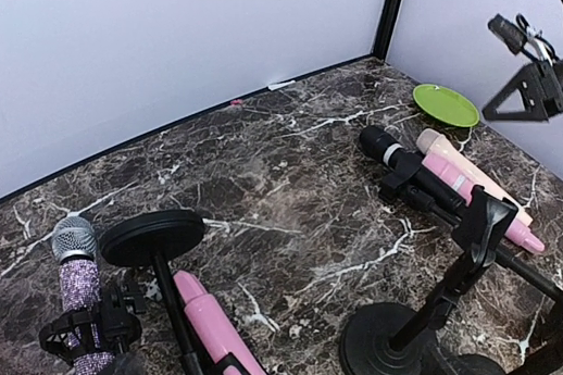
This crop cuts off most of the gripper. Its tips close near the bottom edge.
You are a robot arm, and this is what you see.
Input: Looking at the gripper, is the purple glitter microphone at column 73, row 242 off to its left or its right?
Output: left
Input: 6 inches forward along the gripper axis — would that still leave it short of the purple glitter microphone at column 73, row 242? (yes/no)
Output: Yes.
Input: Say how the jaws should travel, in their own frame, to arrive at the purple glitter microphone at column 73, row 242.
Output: Left by 7.8 inches, down by 4.1 inches, forward by 8.1 inches.
